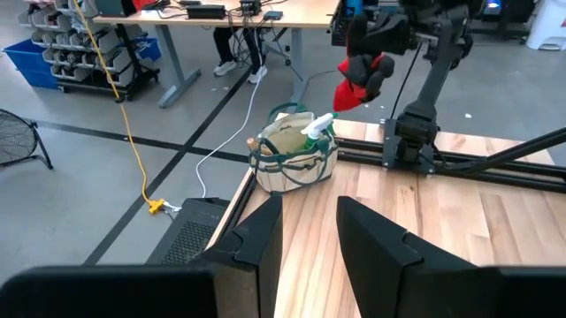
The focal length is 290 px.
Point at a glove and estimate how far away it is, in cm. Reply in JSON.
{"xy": [366, 67], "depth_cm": 43.4}
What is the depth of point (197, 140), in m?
2.267
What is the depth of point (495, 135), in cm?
209.1
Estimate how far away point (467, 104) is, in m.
2.398
